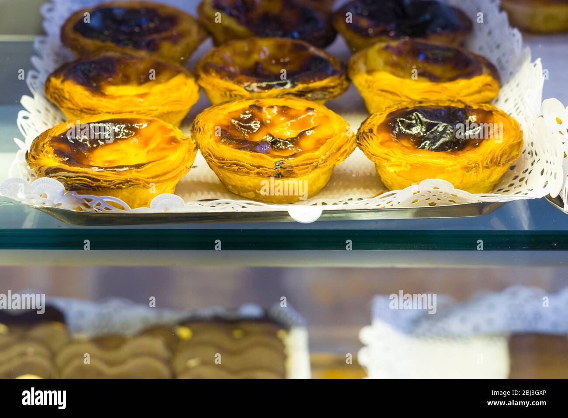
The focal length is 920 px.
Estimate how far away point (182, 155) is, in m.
0.469
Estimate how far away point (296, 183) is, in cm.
46.8
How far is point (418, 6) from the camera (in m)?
0.626
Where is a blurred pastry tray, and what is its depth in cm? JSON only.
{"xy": [268, 215], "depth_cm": 43.6}
